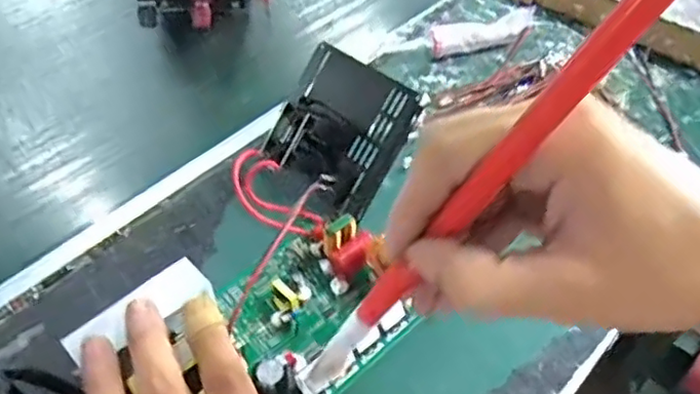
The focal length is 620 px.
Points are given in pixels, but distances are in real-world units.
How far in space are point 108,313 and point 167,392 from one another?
61 millimetres

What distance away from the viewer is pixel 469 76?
51.5 cm

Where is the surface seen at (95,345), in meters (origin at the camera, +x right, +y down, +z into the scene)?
(-0.113, 0.066, 0.277)

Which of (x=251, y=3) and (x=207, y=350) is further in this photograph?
(x=251, y=3)

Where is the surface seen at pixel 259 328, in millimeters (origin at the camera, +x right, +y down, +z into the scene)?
(-51, 74, 352)

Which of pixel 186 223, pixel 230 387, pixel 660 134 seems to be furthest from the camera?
pixel 660 134

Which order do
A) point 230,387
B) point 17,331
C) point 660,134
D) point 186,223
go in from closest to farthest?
point 230,387, point 17,331, point 186,223, point 660,134

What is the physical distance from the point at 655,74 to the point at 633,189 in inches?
15.33

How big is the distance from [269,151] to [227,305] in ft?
0.33

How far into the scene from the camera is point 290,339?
0.35m

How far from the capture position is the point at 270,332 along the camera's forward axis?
351 millimetres

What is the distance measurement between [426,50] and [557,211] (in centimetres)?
35.0

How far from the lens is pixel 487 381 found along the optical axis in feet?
1.09

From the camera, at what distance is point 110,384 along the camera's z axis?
26.9cm

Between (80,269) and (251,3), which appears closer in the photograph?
(80,269)

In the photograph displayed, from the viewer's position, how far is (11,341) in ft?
1.16

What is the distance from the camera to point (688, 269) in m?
0.19

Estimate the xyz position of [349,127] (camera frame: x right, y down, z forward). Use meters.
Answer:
(0.000, -0.045, 0.408)

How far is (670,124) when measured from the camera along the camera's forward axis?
1.582ft

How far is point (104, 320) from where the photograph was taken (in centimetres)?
29.4

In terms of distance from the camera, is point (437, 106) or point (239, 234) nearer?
point (239, 234)

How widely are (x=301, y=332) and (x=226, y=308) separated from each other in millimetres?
47

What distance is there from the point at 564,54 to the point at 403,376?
0.34 m
